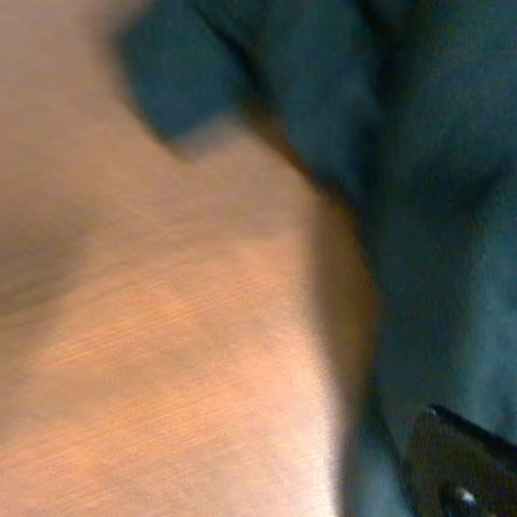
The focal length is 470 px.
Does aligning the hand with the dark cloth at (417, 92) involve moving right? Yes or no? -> yes
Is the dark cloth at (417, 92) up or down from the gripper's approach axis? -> Move the gripper up.
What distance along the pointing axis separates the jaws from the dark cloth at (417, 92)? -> Still 19.4 centimetres.
